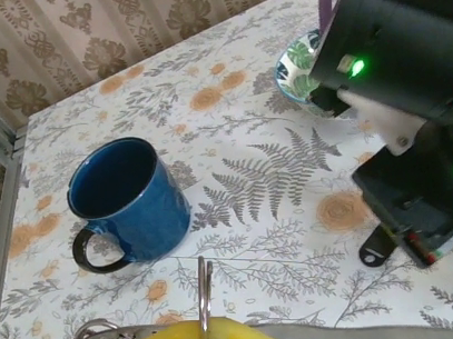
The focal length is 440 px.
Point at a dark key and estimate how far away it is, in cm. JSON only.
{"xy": [376, 248], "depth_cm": 30.5}
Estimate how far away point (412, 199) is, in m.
0.238
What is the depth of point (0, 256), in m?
0.537
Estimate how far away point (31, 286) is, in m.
0.456
